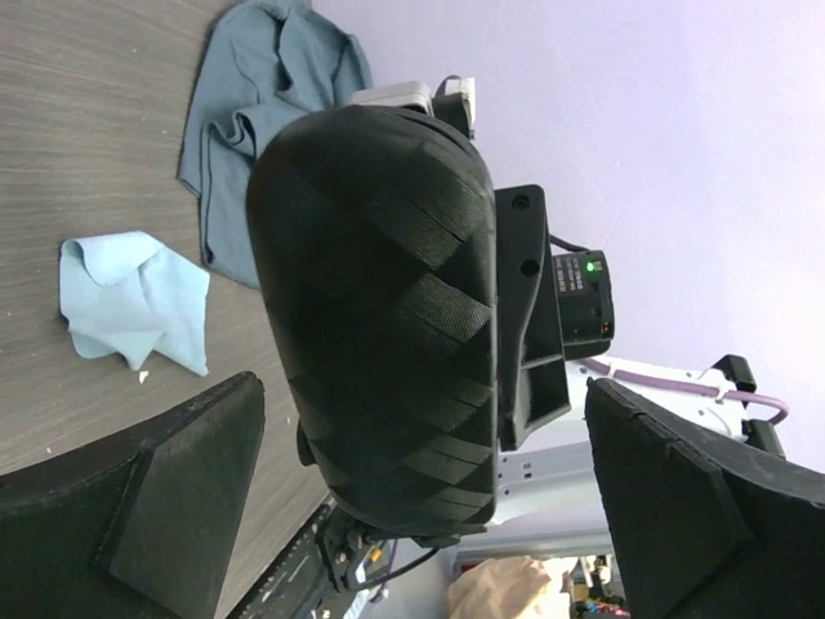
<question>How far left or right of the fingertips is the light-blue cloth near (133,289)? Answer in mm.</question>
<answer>About 204 millimetres to the left.</answer>
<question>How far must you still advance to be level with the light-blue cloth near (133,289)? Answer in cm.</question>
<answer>Looks like 17.7 centimetres.</answer>
